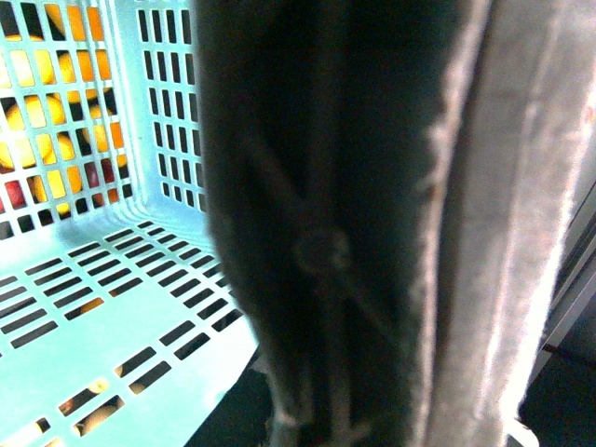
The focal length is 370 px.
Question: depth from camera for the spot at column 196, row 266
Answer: 282 mm.

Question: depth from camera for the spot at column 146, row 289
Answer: 255 mm.

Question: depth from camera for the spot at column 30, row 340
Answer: 212 mm.

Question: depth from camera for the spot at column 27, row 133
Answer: 257 mm.

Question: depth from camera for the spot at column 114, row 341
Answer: 217 mm.

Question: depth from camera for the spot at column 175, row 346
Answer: 215 mm.

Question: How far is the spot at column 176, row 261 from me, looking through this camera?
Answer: 286 mm.

